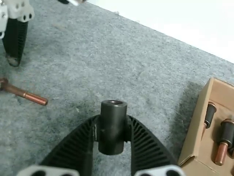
point (42, 56) camera range:
27 cm
distance camera to the upright sleeve near (113, 126):
12 cm
point (114, 53) to the upright sleeve near (113, 126) straight line:
22 cm
point (114, 53) vs point (150, 91) nearer camera:
point (150, 91)
Euclidean point (105, 129)–point (150, 91):
16 cm
spatial distance point (193, 60) to point (120, 89):
20 cm
point (120, 89) depth value:
26 cm
point (105, 129) depth:
12 cm
